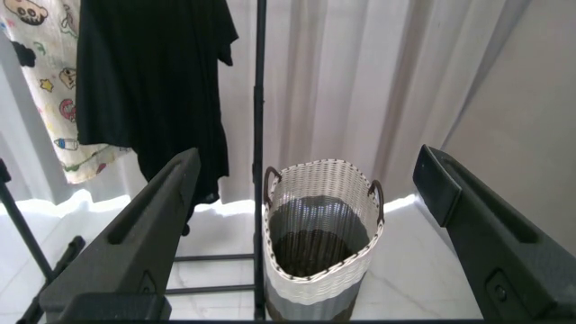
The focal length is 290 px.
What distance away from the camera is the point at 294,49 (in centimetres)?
109.1

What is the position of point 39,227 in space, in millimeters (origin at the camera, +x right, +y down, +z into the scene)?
(-1029, 274, 1189)

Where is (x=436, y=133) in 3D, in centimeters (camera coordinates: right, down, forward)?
(76.0, -14.2, 144.1)

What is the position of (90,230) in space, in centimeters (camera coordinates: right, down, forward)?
(-82.3, 29.1, 120.6)

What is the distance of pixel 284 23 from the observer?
1044mm

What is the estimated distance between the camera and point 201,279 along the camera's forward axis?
1.08m

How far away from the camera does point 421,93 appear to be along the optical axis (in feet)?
4.28

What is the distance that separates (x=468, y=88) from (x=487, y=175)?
417mm

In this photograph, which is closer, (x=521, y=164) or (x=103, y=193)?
(x=521, y=164)

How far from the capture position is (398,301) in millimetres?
1070

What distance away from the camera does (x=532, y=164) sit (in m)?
1.03

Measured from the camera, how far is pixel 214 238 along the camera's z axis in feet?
4.09

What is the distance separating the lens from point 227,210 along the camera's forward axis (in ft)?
4.48

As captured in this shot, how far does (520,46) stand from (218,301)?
1.48 meters

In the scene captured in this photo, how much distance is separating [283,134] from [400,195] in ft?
2.60

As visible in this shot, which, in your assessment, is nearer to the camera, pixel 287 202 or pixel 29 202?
pixel 287 202

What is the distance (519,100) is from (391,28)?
557mm

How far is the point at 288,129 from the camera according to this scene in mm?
1257

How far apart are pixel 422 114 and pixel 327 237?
749 mm

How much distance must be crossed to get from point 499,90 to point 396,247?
30.92 inches

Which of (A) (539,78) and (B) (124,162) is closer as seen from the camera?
(A) (539,78)
